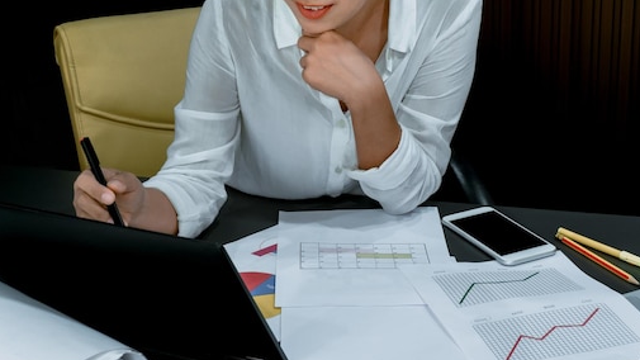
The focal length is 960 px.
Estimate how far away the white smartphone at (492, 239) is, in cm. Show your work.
Edge pixels: (442, 218), (556, 250)
Physical size across the line of sight: about 17.0 cm
Size in the image = sqrt((556 - 442)^2 + (250 - 218)^2) = 118 px
Depth = focal length * physical size / size in the image = 960 * 17.0 / 118 = 138.3 cm
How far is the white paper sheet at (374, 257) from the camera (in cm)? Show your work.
Edge pixels: (276, 266), (453, 259)
Physical size across the line of sight: about 24.7 cm
Size in the image = sqrt((453 - 276)^2 + (266 - 259)^2) = 177 px
Depth = focal length * physical size / size in the image = 960 * 24.7 / 177 = 134.0 cm
